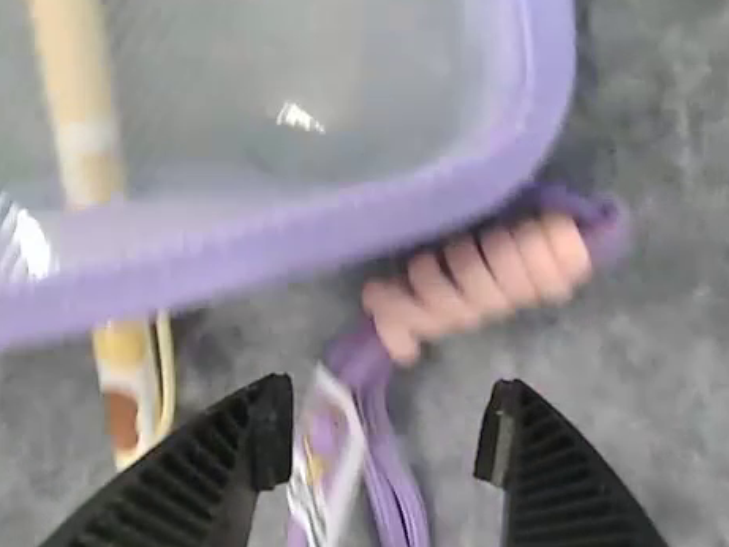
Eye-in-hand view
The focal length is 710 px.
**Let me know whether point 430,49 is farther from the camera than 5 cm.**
yes

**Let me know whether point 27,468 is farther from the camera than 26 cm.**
no

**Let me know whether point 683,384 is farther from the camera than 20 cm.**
no

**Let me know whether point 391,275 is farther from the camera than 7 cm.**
yes

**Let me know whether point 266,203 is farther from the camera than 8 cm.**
yes

